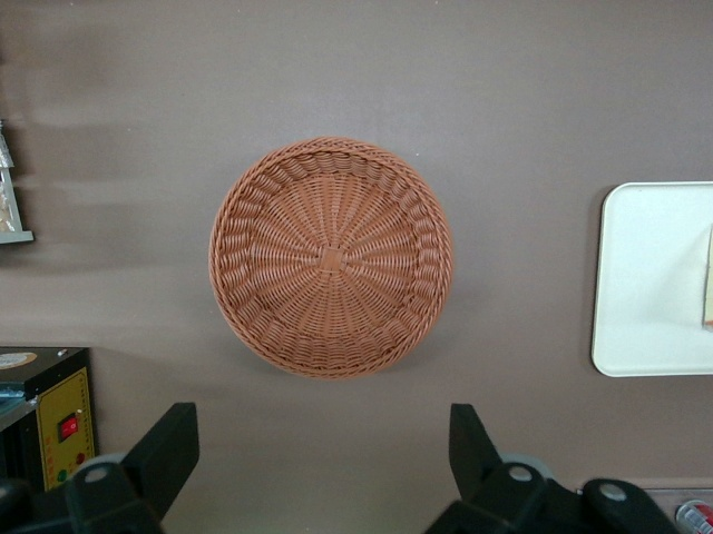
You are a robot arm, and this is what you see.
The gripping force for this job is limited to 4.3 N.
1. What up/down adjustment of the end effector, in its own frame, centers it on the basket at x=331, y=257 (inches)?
About 0.2 in up.
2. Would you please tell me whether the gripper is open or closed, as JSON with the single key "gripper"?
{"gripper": "open"}
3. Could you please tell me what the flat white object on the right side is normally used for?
It looks like a tray, which is normally used for holding or carrying things.
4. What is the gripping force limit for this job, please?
4.3 N
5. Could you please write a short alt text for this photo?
A round woven basket sits on a grey surface between a black and yellow device and a white tray, with black gripper fingers at the bottom edge.
